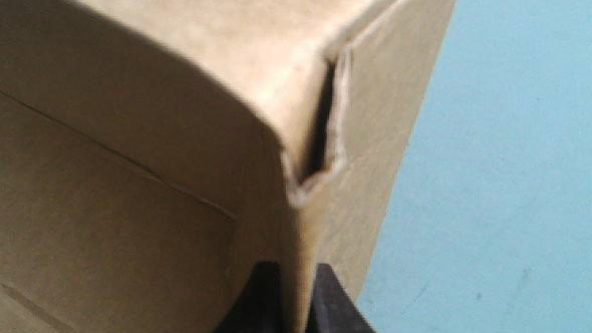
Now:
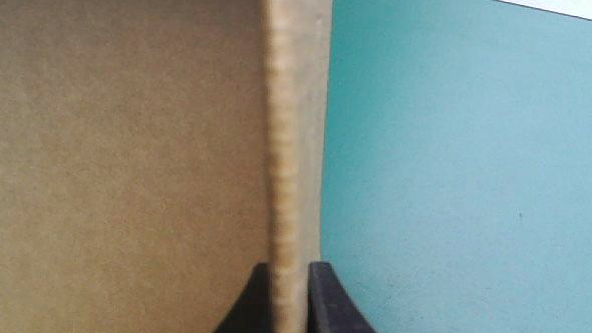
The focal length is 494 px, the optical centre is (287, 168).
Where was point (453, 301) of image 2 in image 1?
[467, 165]
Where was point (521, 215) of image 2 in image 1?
[538, 96]
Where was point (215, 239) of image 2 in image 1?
out of view
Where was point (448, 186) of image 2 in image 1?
[472, 57]
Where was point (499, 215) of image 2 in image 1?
[518, 93]
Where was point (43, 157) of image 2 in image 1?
out of view
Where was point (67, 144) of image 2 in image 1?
out of view
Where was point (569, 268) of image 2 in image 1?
[577, 150]
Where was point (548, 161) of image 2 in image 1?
[567, 53]
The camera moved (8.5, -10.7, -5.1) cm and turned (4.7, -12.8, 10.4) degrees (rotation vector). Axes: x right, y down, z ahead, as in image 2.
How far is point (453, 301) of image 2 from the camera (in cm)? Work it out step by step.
In image 1: (467, 165)
Lens distortion: small
Without the rotation = (467, 165) rotated by (-4.7, 12.8, -10.4) degrees = (605, 160)
Shift in x = 605 − 453 = 152 px
Pixels from centre = 605 − 287 = 318 px
Depth = (focal length × move right − pixels from centre × move ahead) ÷ shift = (494 × 8.5 − 318 × (-5.1)) ÷ 152 = (4199 − (-1621.8)) ÷ 152 = 5820.8 ÷ 152 = 38.3 cm
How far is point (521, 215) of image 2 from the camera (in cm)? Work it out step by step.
In image 1: (538, 96)
Lens distortion: small
Without the rotation = (538, 96) rotated by (-4.7, 12.8, -10.4) degrees = (675, 68)
Shift in x = 675 − 521 = 154 px
Pixels from centre = 675 − 287 = 388 px
Depth = (focal length × move right − pixels from centre × move ahead) ÷ shift = (494 × 8.5 − 388 × (-5.1)) ÷ 154 = (4199 − (-1978.8)) ÷ 154 = 6177.8 ÷ 154 = 40.1 cm
